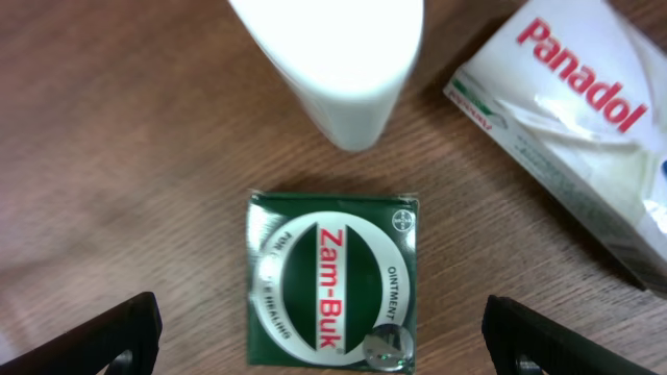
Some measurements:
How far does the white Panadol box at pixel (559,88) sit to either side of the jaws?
Right 77mm
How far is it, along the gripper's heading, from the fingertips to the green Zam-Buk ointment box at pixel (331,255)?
25mm
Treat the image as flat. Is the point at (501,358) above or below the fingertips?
Below
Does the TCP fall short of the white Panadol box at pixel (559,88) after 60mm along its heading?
No
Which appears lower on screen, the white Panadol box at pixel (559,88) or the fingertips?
The fingertips
